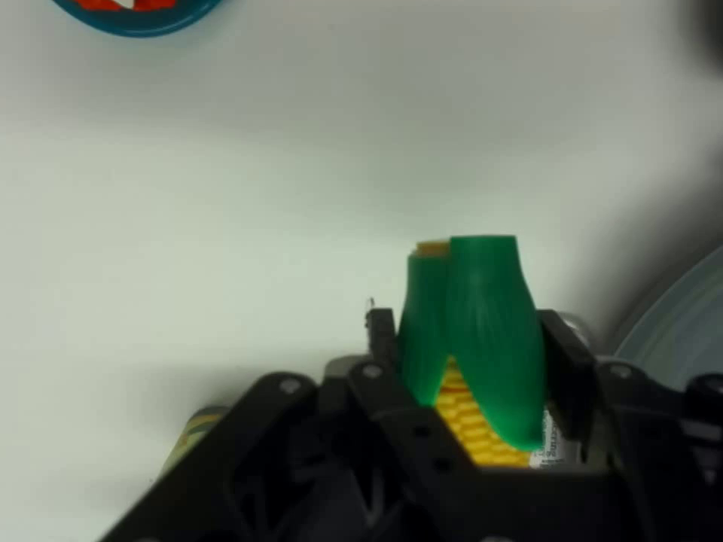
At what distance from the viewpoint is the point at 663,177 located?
0.777 feet

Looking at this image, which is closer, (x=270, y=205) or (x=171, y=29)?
(x=171, y=29)

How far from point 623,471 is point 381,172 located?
6.84 inches

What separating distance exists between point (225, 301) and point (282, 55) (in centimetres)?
11.6

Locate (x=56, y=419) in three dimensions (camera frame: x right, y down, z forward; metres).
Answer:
(-0.164, 0.080, 0.297)

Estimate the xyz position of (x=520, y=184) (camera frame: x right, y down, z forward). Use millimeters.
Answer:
(69, -38, 241)

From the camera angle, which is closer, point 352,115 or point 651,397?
point 651,397

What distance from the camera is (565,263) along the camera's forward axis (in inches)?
9.95

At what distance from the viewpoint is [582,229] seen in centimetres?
24.7

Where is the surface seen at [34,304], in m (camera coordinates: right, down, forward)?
(-0.162, 0.017, 0.273)

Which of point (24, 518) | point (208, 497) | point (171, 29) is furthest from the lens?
point (24, 518)

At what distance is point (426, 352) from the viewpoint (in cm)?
15.8

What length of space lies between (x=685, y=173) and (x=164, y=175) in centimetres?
22.6

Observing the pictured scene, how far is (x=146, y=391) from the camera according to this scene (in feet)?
0.944

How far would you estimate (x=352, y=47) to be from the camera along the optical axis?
224 millimetres

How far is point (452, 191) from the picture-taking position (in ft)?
0.797

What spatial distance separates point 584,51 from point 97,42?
198 mm

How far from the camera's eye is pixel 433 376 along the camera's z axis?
0.513 ft

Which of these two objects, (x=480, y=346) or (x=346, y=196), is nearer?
(x=480, y=346)

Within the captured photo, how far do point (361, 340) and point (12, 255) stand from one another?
17.3cm

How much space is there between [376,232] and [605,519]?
17.8 cm

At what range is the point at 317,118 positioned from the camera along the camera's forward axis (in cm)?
23.5

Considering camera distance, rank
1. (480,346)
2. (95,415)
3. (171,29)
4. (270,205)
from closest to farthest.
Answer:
(480,346) < (171,29) < (270,205) < (95,415)
